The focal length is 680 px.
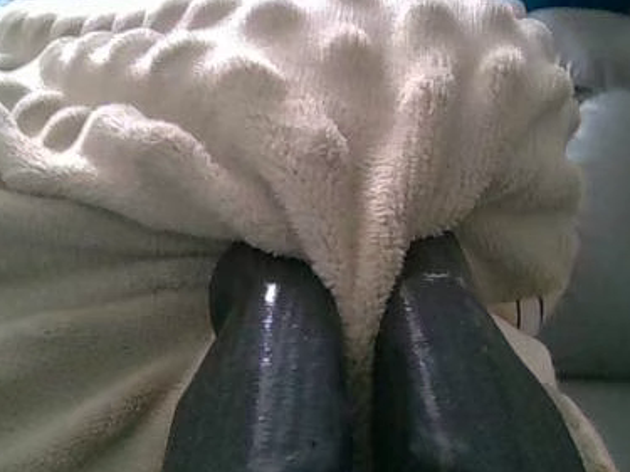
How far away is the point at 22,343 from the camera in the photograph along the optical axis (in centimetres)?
9.9

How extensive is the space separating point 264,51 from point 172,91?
1.6cm

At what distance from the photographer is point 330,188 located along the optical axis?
0.077 meters

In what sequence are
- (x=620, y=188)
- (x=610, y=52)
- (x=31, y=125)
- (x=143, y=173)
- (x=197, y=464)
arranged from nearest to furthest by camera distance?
(x=197, y=464) → (x=143, y=173) → (x=31, y=125) → (x=620, y=188) → (x=610, y=52)

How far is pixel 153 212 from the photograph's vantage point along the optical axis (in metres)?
0.094

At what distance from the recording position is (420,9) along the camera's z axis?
0.107 meters

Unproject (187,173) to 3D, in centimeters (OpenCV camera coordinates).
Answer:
(-1.7, -0.8, 8.8)

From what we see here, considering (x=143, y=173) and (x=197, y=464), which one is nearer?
(x=197, y=464)

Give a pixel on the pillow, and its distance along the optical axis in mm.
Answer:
(251, 91), 89 mm

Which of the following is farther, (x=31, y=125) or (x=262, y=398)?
(x=31, y=125)

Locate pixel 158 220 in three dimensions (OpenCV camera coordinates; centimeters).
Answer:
(-2.2, -0.2, 9.4)

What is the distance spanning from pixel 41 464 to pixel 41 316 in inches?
0.82

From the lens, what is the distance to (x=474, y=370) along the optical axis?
2.55 inches

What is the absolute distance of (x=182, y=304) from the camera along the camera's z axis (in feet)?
0.340

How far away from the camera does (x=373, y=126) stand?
0.090 m

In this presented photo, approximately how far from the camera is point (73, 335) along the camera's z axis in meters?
0.100

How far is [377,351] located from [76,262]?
5.4cm

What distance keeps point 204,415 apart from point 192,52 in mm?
62
